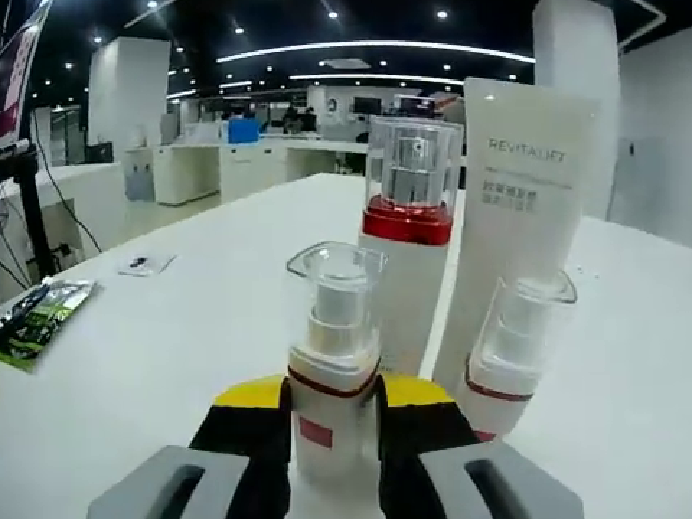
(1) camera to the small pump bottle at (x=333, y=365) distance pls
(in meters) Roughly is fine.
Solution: 0.09 m.
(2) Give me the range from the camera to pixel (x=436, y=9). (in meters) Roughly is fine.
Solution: 2.94 m.
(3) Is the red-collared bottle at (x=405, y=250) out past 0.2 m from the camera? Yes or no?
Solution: No.
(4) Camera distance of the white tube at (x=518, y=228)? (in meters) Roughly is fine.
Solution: 0.10 m.
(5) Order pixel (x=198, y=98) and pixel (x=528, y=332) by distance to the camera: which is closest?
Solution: Pixel (x=528, y=332).
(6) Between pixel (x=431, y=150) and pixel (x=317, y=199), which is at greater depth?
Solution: Pixel (x=317, y=199).
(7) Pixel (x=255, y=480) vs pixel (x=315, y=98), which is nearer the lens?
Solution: Pixel (x=255, y=480).
